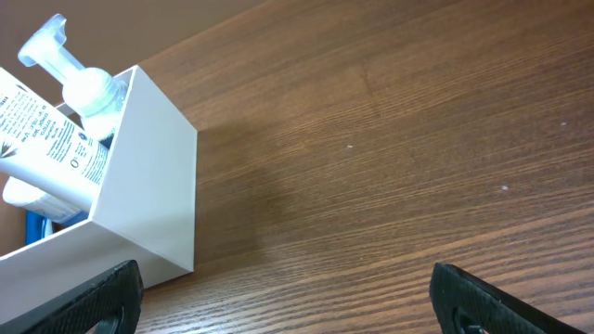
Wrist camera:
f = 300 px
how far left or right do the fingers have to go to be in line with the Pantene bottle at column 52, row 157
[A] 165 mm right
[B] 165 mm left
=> B
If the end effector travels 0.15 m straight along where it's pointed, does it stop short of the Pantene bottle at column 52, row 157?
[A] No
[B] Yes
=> A
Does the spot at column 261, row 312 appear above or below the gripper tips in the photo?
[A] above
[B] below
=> B
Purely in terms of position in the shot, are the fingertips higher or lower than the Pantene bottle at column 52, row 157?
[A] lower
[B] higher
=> A
